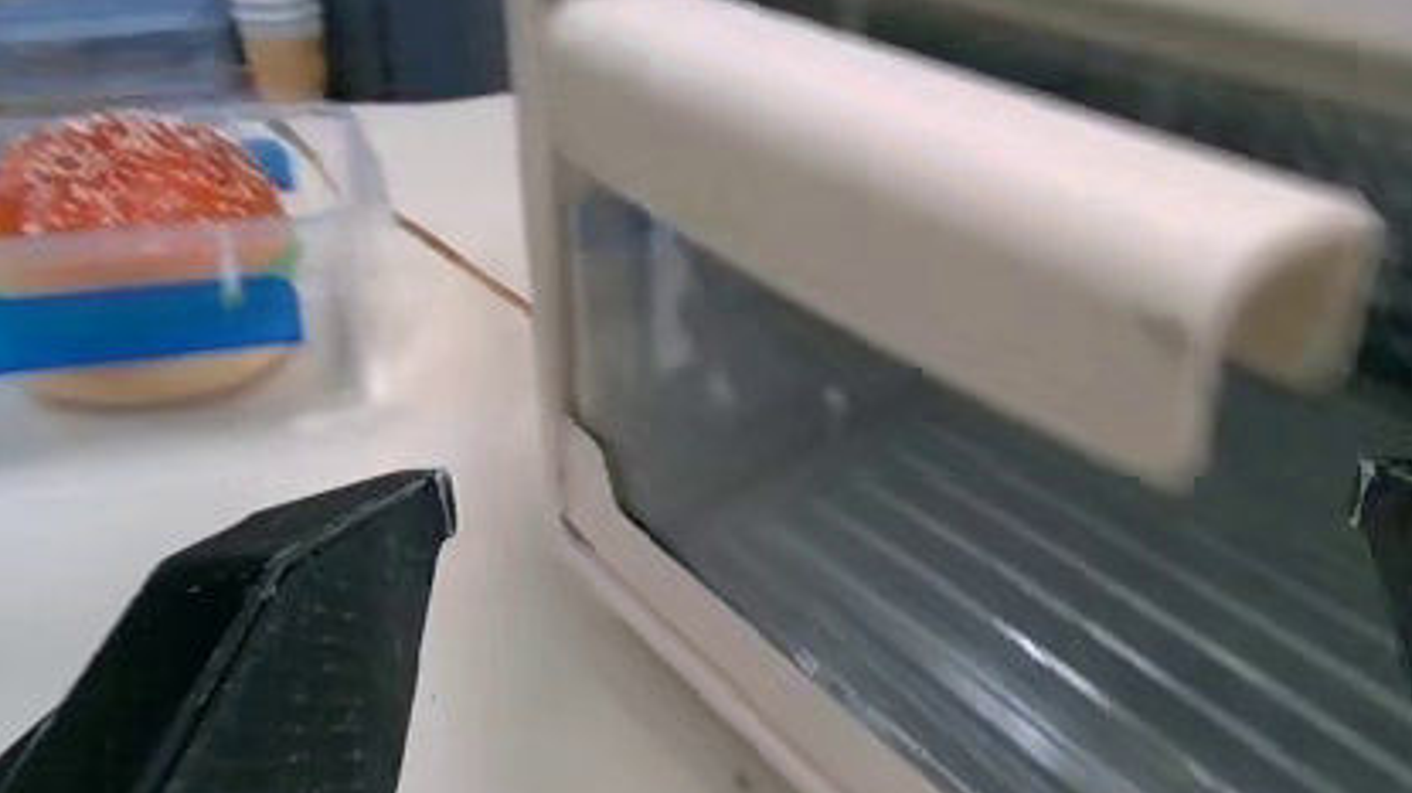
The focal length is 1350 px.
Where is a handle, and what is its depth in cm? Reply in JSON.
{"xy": [1046, 253], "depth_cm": 13.8}
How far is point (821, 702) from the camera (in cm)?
24.8
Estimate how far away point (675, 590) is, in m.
0.285
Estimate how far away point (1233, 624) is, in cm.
28.8
